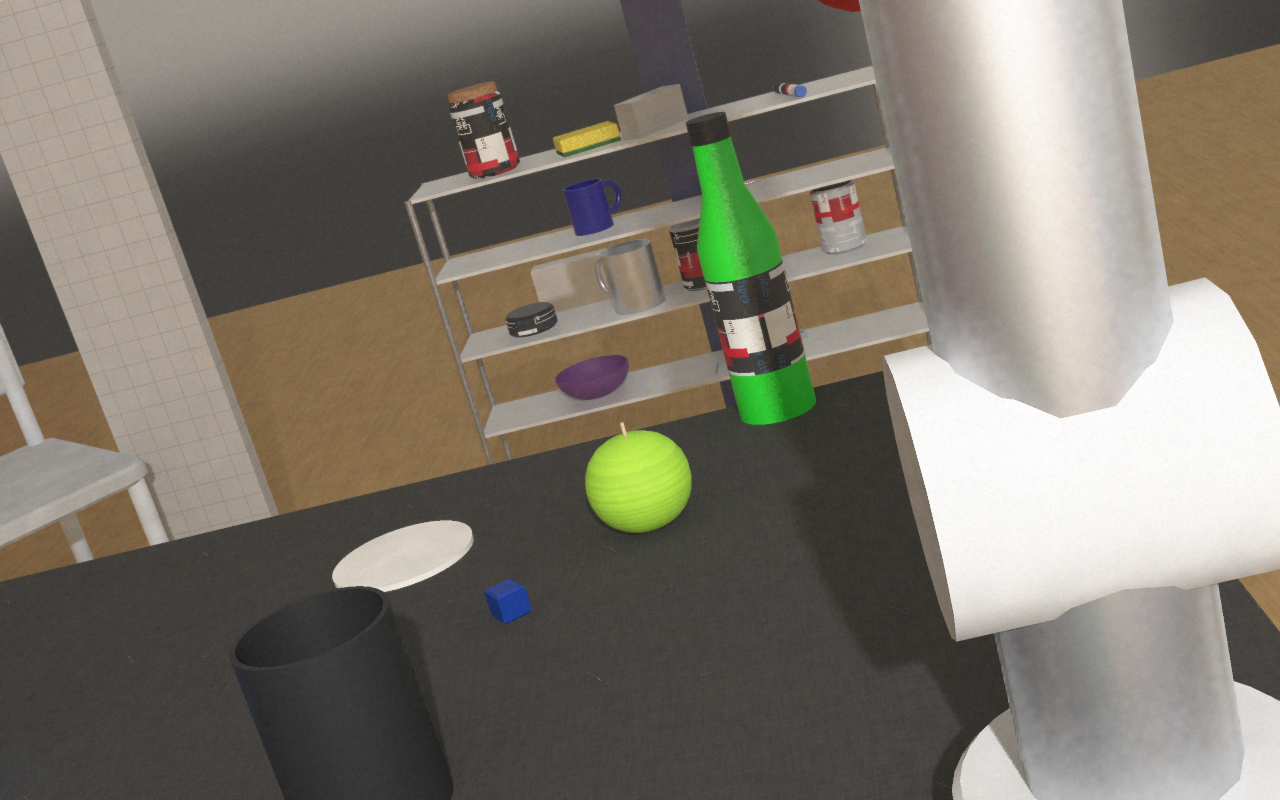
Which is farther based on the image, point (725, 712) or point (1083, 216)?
point (725, 712)

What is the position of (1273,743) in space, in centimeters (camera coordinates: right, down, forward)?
(24.0, 13.0, 57.4)

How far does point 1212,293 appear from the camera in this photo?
0.519 meters

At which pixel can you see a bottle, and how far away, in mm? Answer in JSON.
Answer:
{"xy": [747, 285], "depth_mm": 1109}

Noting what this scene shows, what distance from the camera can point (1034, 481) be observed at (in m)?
0.497

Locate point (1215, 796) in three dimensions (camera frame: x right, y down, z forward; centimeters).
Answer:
(20.9, 14.4, 55.0)

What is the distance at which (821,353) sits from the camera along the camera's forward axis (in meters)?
2.495

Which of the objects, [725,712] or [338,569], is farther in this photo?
[338,569]

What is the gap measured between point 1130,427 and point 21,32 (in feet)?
6.871

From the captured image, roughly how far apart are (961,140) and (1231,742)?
0.248m

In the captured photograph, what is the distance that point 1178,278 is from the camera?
127.97 inches

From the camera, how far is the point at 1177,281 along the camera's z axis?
323.4cm

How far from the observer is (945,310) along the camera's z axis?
0.511 metres

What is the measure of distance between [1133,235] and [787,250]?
154.21 inches

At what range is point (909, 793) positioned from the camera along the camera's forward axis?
664 millimetres

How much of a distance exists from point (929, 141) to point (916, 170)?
13mm

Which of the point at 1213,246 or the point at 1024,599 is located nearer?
the point at 1024,599

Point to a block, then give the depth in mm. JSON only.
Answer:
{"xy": [508, 601], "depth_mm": 931}

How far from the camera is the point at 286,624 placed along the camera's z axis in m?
0.768
